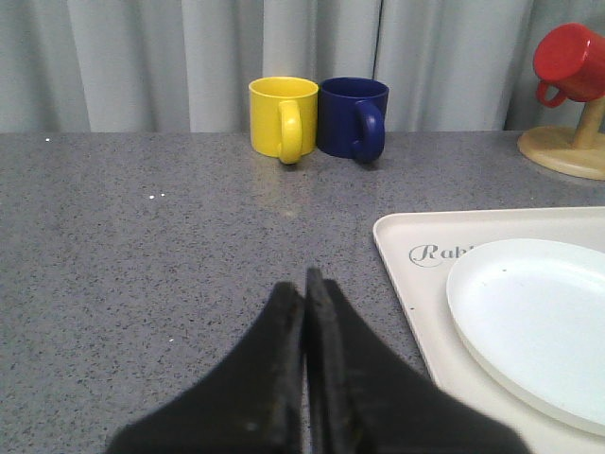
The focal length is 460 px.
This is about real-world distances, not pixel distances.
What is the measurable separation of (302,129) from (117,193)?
22.9 centimetres

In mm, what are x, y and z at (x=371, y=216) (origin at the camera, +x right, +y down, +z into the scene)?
(70, 10, 477)

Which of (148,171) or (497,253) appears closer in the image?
(497,253)

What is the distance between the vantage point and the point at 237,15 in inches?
23.78

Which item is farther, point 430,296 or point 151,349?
point 430,296

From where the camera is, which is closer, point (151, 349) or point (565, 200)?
point (151, 349)

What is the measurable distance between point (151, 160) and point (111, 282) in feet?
0.76

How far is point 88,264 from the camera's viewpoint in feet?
1.30

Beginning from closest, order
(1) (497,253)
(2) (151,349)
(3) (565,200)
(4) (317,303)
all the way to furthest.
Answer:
(4) (317,303), (2) (151,349), (1) (497,253), (3) (565,200)

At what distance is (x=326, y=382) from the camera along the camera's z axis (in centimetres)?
8.6

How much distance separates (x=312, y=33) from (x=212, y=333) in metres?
0.44

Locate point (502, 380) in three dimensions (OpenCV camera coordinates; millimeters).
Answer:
(126, 111, 297)

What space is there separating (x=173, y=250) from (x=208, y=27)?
0.32 meters

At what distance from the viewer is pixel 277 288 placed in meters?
0.12

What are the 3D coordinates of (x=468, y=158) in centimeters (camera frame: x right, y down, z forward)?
(21.6, -6.2, 60.8)

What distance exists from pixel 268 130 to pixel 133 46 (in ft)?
0.70

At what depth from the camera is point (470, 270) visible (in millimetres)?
385

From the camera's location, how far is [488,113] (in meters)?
0.68

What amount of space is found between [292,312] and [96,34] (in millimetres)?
595

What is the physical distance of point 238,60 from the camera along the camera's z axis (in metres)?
0.63

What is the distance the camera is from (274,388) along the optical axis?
0.07 m

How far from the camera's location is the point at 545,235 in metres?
0.45

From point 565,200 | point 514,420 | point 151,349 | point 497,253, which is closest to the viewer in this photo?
point 514,420
